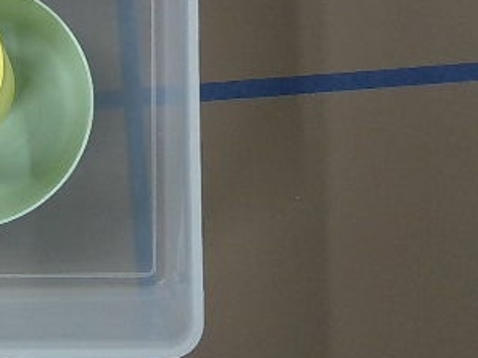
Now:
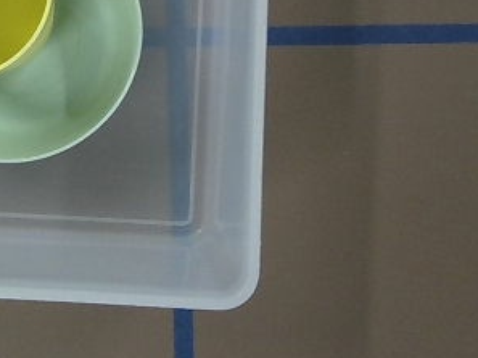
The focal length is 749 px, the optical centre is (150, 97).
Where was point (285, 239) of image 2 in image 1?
[248, 284]
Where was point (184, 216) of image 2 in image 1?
[147, 268]
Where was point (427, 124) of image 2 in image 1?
[376, 166]
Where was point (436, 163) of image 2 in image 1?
[388, 203]
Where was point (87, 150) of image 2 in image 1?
[54, 209]
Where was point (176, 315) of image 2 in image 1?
out of view
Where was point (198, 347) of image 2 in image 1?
out of view
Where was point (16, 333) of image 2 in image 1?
out of view
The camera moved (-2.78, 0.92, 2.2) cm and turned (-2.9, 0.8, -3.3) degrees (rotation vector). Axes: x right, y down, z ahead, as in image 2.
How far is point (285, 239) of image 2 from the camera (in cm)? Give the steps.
In image 1: (248, 284)
Lens distortion: small
Corrected for the turn = (248, 284) rotated by (2.9, -0.8, 3.3) degrees = (227, 249)
Disparity in x = 227 - 285 = -58 px
Pixels from centre = 227 - 150 = 77 px
Depth = (focal length * move right - pixels from centre * move ahead) / disparity = (749 * (-2.78) - 77 * 2.2) / (-58) = (-2082.22 - 169.4) / (-58) = -2251.62 / (-58) = 38.8 cm
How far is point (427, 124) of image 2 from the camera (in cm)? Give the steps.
In image 1: (376, 166)
Lens distortion: small
Corrected for the turn = (376, 166) rotated by (2.9, -0.8, 3.3) degrees = (361, 140)
Disparity in x = 361 - 427 = -66 px
Pixels from centre = 361 - 150 = 211 px
Depth = (focal length * move right - pixels from centre * move ahead) / disparity = (749 * (-2.78) - 211 * 2.2) / (-66) = (-2082.22 - 464.2) / (-66) = -2546.42 / (-66) = 38.6 cm
